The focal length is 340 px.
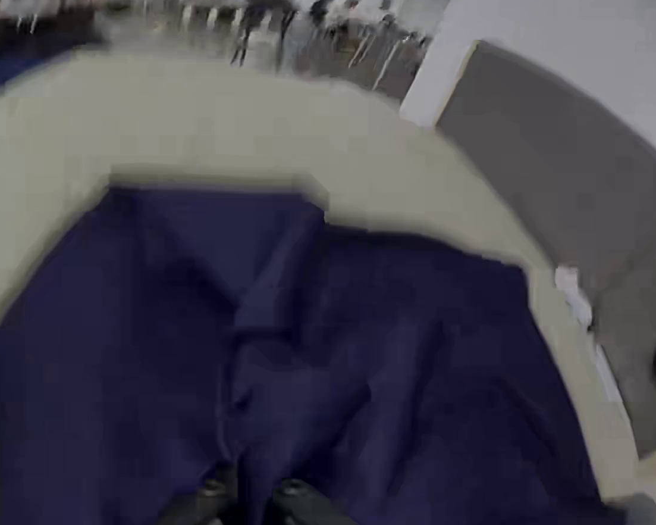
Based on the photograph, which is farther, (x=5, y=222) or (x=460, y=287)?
(x=460, y=287)

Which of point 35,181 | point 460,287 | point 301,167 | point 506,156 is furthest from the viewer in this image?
point 506,156

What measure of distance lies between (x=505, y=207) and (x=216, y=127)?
2.276ft

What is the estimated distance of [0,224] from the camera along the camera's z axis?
0.204 metres

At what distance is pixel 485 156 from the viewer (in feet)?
2.997

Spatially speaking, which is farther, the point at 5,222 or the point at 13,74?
the point at 13,74

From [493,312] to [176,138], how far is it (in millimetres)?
446

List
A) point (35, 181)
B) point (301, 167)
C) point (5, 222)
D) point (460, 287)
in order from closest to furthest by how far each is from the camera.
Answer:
point (5, 222), point (35, 181), point (460, 287), point (301, 167)

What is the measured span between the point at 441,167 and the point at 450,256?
1.367 ft

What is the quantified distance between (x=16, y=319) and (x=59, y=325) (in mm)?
37

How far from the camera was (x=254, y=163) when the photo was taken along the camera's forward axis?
0.416 m

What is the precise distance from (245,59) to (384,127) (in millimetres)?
2483

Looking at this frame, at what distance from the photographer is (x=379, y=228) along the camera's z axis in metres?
0.419

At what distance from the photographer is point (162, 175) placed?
1.092 ft

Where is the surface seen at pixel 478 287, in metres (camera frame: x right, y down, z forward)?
(0.185, 0.024, 0.394)

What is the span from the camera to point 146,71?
0.587 m

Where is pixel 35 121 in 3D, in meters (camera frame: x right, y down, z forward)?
(-0.388, -0.228, 0.333)

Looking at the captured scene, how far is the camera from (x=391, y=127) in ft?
2.726

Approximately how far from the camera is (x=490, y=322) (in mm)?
361

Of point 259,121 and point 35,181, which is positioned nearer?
point 35,181

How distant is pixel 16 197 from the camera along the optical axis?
0.231 meters

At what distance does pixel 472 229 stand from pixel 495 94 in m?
0.596

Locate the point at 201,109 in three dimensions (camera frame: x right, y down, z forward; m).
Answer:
(-0.190, -0.259, 0.499)
